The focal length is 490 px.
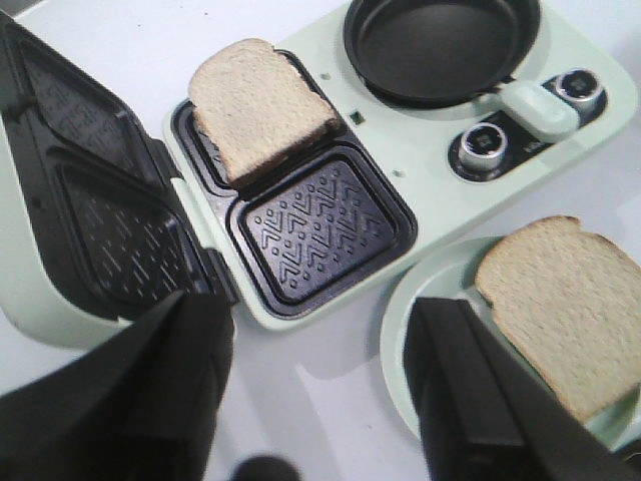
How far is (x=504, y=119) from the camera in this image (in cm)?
39.3

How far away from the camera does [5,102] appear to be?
10.21 inches

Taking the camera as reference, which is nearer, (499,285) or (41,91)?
(41,91)

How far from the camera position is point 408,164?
1.307ft

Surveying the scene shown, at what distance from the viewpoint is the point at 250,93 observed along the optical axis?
0.443 m

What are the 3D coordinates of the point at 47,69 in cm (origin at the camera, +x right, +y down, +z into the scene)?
(-19.2, -10.4, 34.8)

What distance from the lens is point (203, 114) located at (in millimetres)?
443

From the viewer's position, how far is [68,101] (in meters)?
0.348

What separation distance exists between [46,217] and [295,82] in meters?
0.262

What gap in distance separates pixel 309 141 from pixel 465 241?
6.06 inches

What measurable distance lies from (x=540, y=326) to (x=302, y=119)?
0.248m

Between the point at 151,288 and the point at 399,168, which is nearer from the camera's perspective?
the point at 151,288

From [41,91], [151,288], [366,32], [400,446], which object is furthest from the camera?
[366,32]

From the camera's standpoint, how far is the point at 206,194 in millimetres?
427

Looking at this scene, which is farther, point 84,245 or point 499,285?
point 499,285

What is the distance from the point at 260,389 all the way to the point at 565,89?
0.339 meters

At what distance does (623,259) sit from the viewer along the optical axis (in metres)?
0.362

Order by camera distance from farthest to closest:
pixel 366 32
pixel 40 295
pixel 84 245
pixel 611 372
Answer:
pixel 366 32
pixel 611 372
pixel 84 245
pixel 40 295

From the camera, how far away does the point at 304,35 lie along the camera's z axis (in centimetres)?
47.7

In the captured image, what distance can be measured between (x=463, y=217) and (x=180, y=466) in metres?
0.329

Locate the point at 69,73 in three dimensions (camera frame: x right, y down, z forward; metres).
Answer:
(-0.190, -0.109, 0.373)

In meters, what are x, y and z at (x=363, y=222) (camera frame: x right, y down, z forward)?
(0.033, 0.004, 0.390)

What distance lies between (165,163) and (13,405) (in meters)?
0.381
